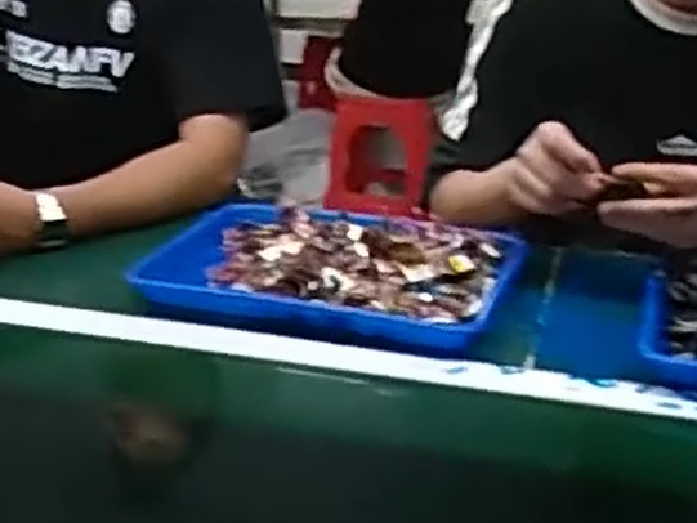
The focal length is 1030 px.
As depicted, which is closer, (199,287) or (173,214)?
(199,287)

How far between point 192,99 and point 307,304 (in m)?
0.46

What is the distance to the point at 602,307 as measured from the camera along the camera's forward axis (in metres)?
0.90

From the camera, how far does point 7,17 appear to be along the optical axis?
1312 mm

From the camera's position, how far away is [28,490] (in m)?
1.48

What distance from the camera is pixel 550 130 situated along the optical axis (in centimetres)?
94.2

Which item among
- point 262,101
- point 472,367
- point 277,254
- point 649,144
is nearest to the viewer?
point 472,367

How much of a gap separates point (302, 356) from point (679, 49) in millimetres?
532

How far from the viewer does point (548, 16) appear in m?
1.15

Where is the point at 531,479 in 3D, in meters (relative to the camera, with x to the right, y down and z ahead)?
(0.168, 0.201, 0.945)

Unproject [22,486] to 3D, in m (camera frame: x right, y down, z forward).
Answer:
(-0.480, 0.330, 1.478)

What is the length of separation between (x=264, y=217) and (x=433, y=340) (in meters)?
0.30

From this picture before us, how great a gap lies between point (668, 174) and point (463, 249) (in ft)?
0.61

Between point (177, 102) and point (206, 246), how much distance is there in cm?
29.2

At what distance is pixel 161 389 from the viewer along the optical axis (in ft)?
5.02

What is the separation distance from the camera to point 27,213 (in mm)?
1045

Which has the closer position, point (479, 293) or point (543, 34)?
point (479, 293)

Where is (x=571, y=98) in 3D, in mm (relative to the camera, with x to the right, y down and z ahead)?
(241, -175, 1161)

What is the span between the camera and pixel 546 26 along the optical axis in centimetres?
114.9

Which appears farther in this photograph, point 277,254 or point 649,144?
point 649,144

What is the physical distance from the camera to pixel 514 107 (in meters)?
1.17

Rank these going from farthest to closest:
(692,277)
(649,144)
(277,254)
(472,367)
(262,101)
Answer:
1. (262,101)
2. (649,144)
3. (277,254)
4. (692,277)
5. (472,367)

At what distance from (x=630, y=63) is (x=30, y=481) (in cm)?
99.3
